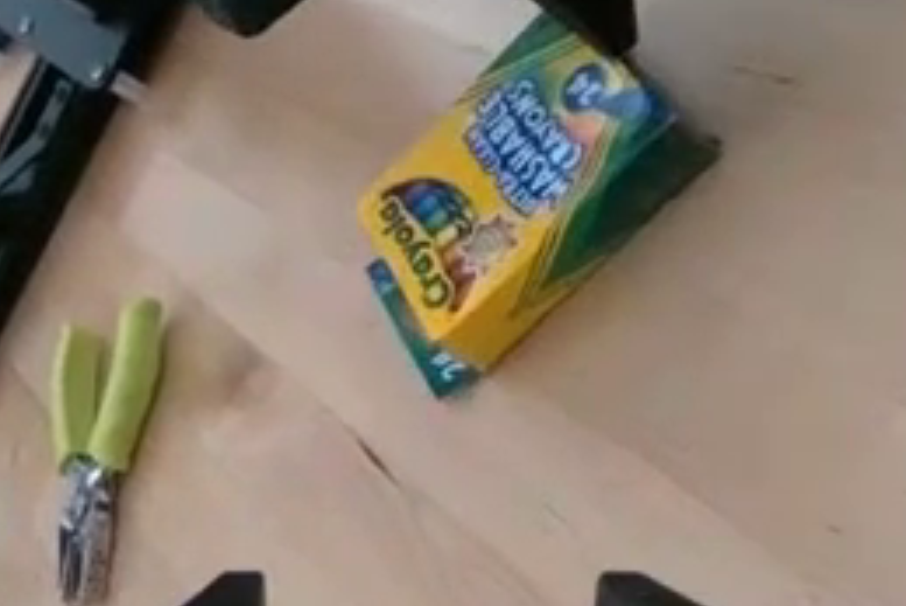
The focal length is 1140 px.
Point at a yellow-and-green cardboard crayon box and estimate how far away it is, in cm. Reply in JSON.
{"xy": [540, 173], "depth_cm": 34.2}
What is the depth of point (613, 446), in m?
0.335
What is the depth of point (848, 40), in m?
0.315
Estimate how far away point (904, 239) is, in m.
0.290
